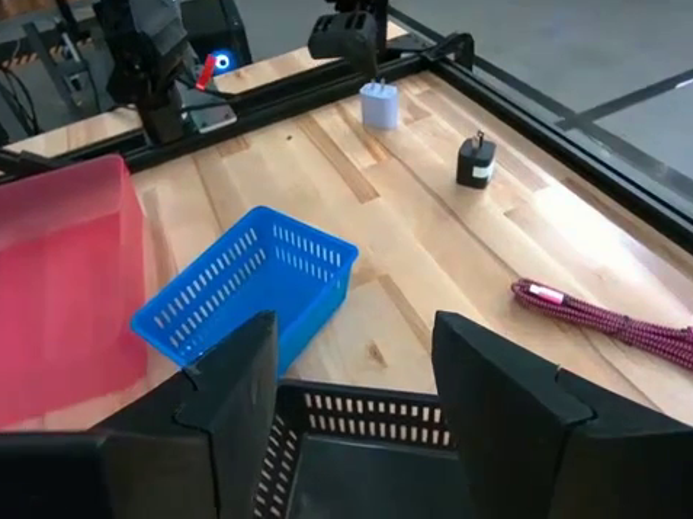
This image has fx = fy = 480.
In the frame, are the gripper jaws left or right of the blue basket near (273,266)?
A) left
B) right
B

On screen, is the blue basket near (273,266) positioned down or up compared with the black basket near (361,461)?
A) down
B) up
B

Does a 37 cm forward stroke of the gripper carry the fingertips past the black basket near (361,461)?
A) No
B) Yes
B

